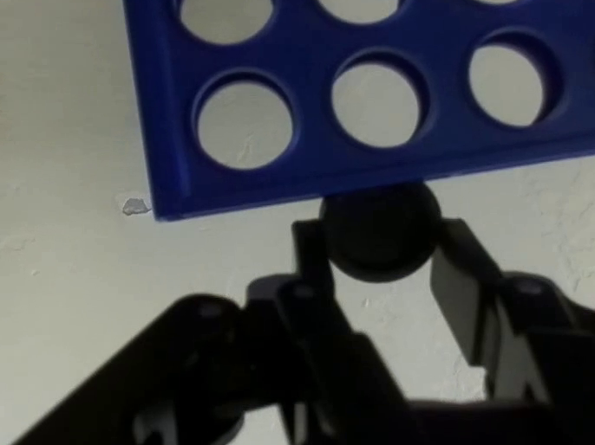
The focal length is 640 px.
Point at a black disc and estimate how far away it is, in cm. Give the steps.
Position in the image: (380, 236)
Opposite edges: (375, 187), (391, 280)
Span in the image = √((391 − 375)² + (280 − 187)²) = 94 px
Physical span ≈ 2.4 cm
Depth = focal length × physical span ÷ span in the image = 640 × 2.4 ÷ 94 = 16.3 cm
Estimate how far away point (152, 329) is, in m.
0.113
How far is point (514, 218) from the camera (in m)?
0.359
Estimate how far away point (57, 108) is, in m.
0.335
